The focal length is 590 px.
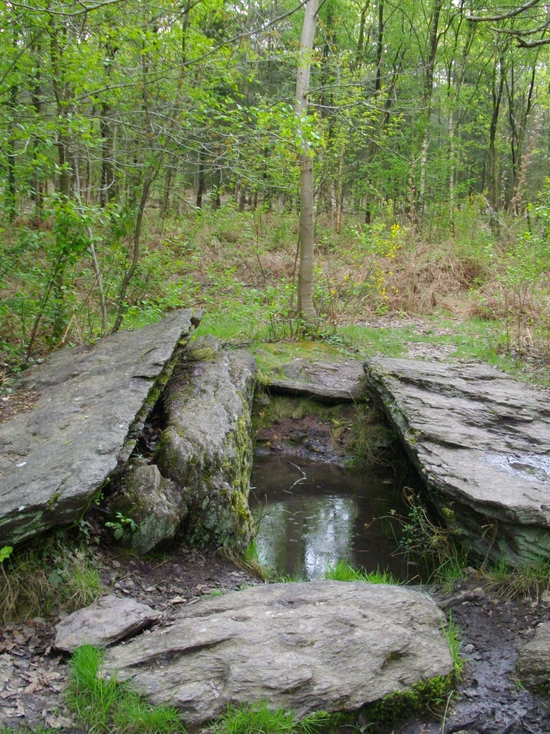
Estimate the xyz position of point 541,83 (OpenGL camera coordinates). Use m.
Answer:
(11.17, 11.90, -24.38)

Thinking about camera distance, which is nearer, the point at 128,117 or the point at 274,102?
the point at 128,117

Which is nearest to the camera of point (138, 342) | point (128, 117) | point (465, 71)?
point (138, 342)

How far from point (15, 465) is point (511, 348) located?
8030 millimetres

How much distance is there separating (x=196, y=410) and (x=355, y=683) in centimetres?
301

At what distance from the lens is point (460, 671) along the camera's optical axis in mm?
3285

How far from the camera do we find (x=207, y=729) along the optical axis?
2784 millimetres

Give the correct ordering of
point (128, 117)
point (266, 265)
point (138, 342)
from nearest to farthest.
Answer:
point (138, 342), point (128, 117), point (266, 265)

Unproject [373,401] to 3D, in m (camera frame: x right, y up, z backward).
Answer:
(1.31, -0.46, -7.78)

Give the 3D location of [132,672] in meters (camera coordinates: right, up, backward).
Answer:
(-0.73, -1.56, -3.08)

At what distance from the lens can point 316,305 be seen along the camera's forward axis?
1039 cm

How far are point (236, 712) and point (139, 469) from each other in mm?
2004

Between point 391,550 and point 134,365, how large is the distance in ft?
9.60

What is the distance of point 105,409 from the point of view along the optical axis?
475 cm

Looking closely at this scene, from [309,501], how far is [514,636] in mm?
3073

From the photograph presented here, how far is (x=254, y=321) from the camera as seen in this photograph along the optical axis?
9.73m

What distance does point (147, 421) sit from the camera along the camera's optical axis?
215 inches

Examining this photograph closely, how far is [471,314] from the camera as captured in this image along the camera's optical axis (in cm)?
1208

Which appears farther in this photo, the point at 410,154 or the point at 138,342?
the point at 410,154

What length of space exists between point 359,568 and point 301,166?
6.46m

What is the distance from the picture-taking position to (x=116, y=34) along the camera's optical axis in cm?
627

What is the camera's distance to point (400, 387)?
264 inches

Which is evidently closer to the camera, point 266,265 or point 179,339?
point 179,339
